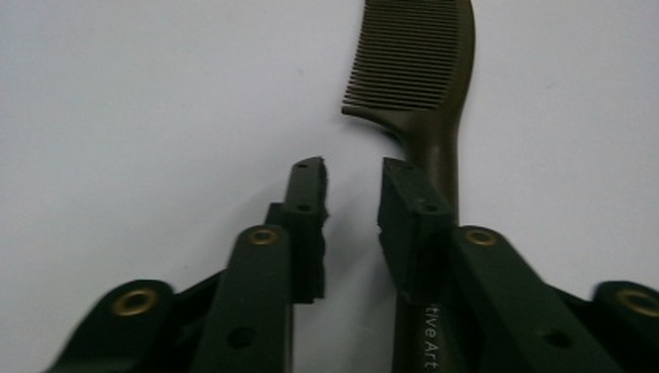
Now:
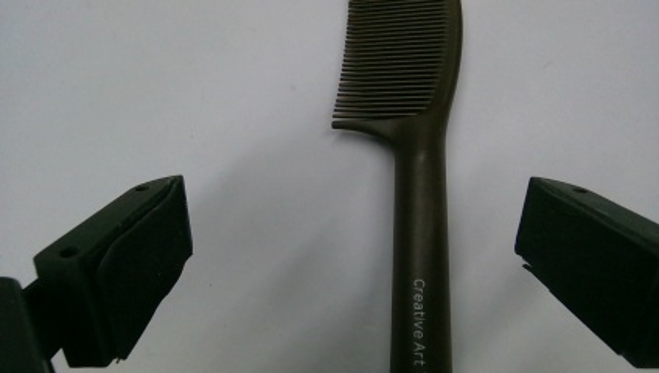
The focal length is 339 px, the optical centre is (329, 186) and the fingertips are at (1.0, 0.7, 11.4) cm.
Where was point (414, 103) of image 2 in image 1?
[426, 100]
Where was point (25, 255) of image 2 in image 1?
out of view
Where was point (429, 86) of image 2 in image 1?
[442, 86]
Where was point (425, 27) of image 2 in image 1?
[439, 31]
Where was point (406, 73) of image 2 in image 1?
[420, 71]
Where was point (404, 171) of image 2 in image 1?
[418, 161]
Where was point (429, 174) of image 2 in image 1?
[444, 167]
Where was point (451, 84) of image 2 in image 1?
[464, 86]
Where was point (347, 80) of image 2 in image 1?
[360, 70]
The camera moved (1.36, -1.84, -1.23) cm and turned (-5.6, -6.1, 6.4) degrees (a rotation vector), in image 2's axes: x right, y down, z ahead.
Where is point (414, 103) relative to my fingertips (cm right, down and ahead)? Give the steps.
Same point in image 1: (426, 100)
Lens distortion: small
With the camera's turn undone = (426, 100) rotated by (5.6, 6.1, -6.4) degrees = (457, 47)
Shift in y = 47 - 103 = -56 px
Pixels from centre = 47 - 186 = -139 px
Depth = (focal length × move down - pixels from centre × move ahead) / shift = (339 × (-1.84) - (-139) × (-1.23)) / (-56) = (-623.76 - 170.97) / (-56) = -794.73 / (-56) = 14.2 cm
Right of the camera = (x - centre x) × depth / focal length = (414 - 329) × 14.2 / 339 = 3.6 cm
Down from the camera = (y - centre y) × depth / focal length = (103 - 186) × 14.2 / 339 = -3.5 cm
From the fingertips = (right, down, depth) - fingertips = (3.6, -3.5, 14.2) - (1.0, 0.7, 11.4) = (2.6, -4.2, 2.8) cm
Between the fingers? no
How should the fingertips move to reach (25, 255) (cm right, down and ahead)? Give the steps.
Same point in image 1: out of view, so can't triangulate
Estimated depth ≈ 14.3 cm
Right of the camera ≈ -13.0 cm
Down from the camera ≈ 2.9 cm
From the fingertips = (right, down, depth) - fingertips = (-13.0, 2.9, 14.3) - (1.0, 0.7, 11.4) = (-14.0, 2.2, 2.9) cm
Between the fingers? no
